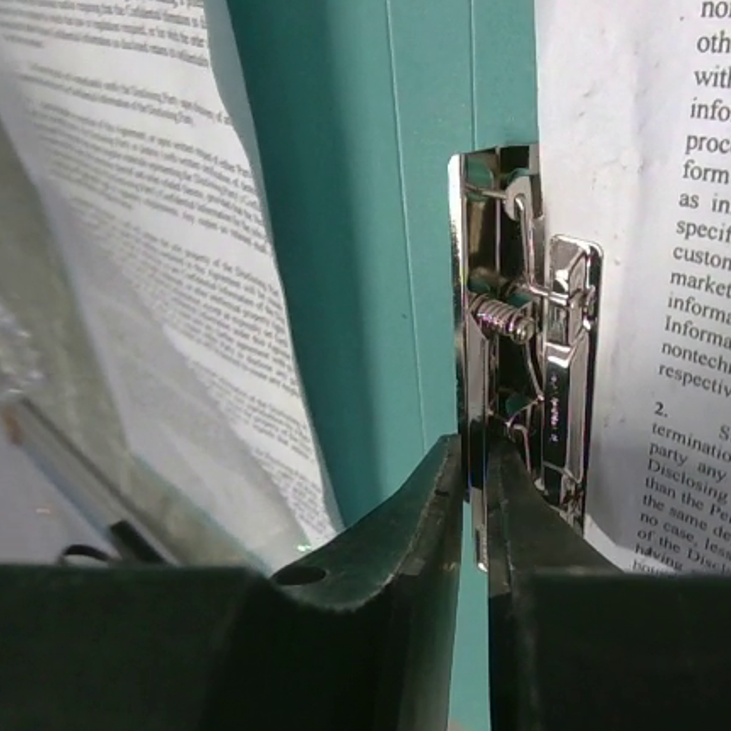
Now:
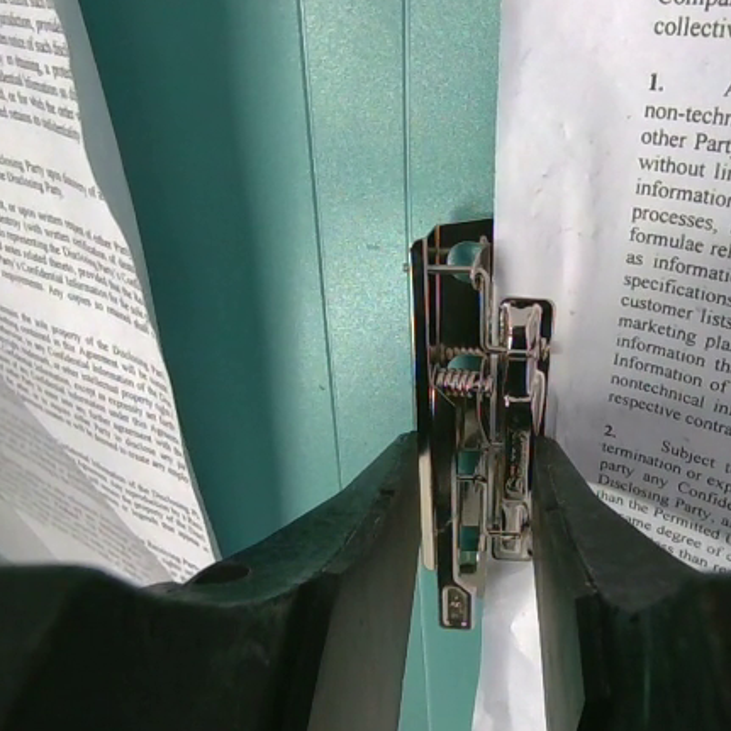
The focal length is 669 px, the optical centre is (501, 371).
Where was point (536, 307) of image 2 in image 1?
moved
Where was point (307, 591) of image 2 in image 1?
on the gripper
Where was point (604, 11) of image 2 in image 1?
out of view
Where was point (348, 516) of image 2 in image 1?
on the gripper
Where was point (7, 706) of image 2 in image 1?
on the gripper
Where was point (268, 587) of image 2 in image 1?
on the gripper
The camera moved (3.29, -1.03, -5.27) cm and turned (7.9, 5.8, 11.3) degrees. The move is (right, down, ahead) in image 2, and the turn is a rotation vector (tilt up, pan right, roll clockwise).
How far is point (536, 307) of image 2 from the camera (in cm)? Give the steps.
In image 1: it moved, so can't triangulate
Depth by eye ~ 13.2 cm
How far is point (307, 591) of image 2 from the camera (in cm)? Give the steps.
In image 1: it moves with the camera, so can't triangulate
Depth by eye ~ 6.6 cm
